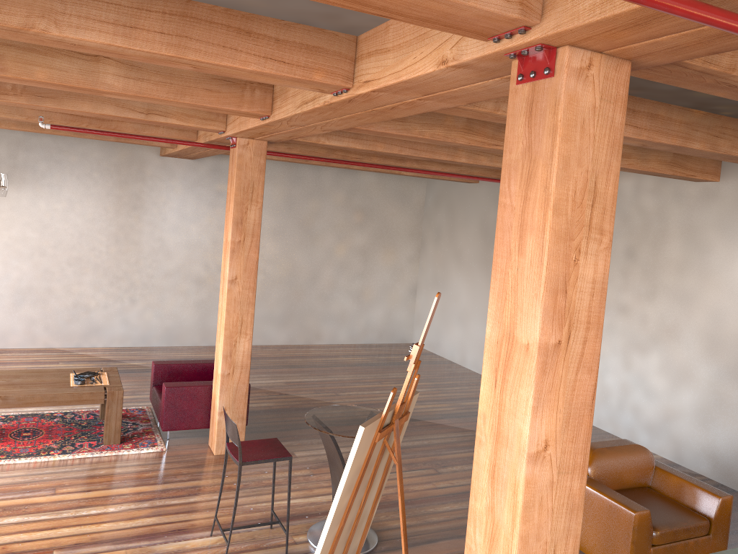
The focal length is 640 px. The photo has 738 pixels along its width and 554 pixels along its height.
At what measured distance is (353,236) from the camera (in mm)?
11768

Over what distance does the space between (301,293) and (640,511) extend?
7.69m

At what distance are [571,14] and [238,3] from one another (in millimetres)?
1658

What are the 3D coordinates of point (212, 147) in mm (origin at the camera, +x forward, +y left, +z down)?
(6781, 1665, -1061)

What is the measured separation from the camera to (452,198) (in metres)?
11.5

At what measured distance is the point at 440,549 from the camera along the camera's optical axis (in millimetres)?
4817

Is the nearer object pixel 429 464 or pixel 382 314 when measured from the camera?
pixel 429 464

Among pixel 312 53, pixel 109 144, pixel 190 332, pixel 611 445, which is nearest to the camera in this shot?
pixel 312 53

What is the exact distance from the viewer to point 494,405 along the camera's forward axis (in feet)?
7.60

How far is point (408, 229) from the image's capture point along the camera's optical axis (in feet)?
40.2

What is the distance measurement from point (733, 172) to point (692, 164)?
470 millimetres

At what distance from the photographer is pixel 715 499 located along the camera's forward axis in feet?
16.0

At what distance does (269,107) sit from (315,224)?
681 centimetres

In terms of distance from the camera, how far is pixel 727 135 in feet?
15.1

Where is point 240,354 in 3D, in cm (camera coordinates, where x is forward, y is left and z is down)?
(623, 125, 104)

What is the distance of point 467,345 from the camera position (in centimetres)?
1083

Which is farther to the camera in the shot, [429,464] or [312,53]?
[429,464]

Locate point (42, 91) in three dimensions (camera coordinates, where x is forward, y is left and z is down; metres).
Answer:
(5.31, 2.71, -1.30)

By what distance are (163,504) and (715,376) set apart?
558 centimetres

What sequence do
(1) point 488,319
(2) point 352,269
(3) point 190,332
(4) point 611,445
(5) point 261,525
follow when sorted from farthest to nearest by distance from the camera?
(2) point 352,269, (3) point 190,332, (4) point 611,445, (5) point 261,525, (1) point 488,319

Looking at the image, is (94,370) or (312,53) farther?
(94,370)

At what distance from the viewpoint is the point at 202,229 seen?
34.7 feet

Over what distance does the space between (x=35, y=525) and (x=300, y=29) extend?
403cm
